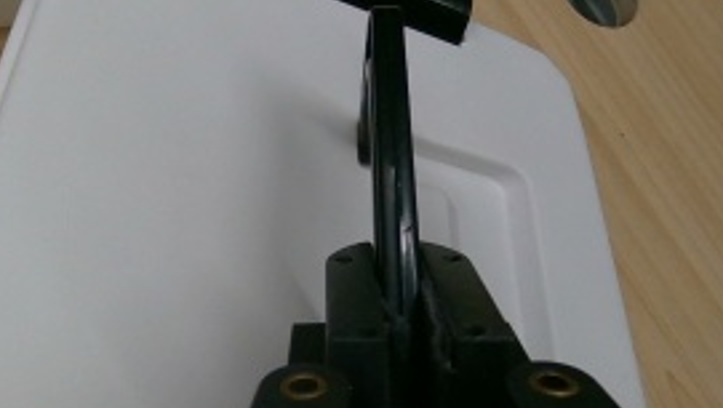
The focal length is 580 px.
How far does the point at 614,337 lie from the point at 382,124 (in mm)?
177

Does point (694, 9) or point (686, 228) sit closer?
point (686, 228)

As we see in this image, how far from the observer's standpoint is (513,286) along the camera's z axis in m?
0.232

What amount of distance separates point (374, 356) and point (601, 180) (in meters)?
0.229

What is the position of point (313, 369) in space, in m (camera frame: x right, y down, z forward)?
(-0.006, 0.021, 0.072)

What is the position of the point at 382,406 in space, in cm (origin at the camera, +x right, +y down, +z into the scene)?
(0.3, 2.7, 7.5)

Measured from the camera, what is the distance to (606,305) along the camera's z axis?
9.60 inches

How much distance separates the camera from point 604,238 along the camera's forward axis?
0.257m

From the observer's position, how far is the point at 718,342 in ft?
0.859

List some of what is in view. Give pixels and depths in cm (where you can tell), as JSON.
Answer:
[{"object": "lid", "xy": [150, 265]}, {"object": "thin black handle", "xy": [390, 185], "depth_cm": 10.4}]

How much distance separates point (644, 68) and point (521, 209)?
0.409ft

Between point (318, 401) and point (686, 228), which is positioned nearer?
point (318, 401)

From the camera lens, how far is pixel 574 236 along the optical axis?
9.80 inches

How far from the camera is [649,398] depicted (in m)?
0.242

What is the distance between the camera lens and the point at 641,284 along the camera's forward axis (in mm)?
261

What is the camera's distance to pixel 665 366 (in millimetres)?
249

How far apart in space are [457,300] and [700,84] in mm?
294
